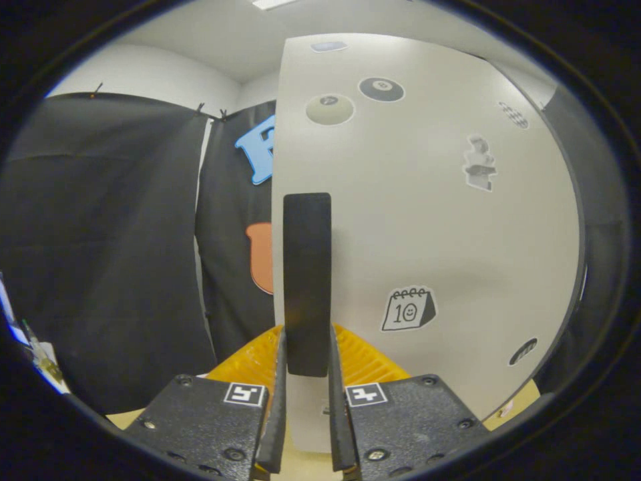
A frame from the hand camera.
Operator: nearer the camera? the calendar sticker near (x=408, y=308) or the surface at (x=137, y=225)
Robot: calendar sticker near (x=408, y=308)
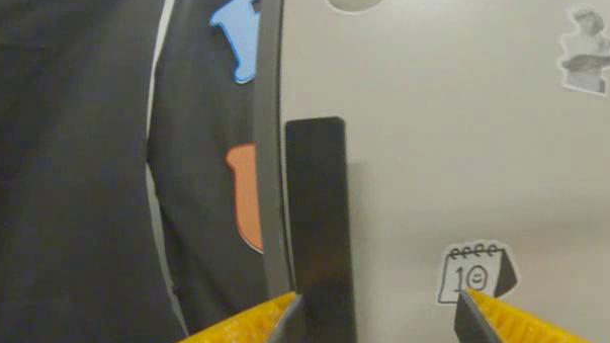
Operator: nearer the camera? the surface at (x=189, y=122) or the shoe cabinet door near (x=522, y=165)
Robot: shoe cabinet door near (x=522, y=165)
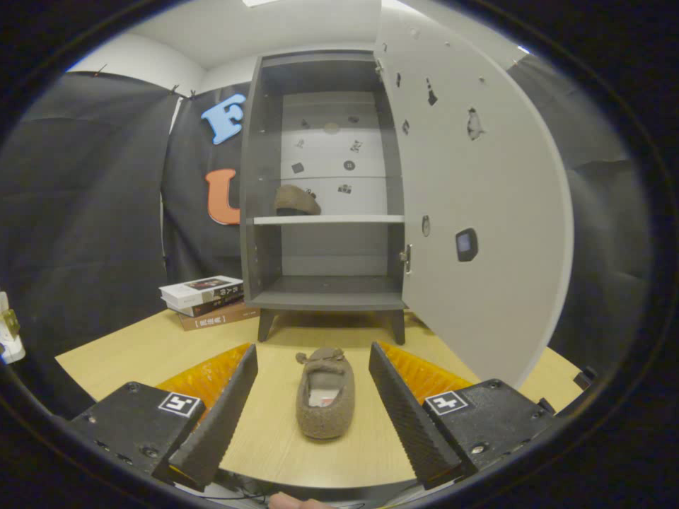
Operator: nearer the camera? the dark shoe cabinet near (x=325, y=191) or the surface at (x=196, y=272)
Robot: dark shoe cabinet near (x=325, y=191)
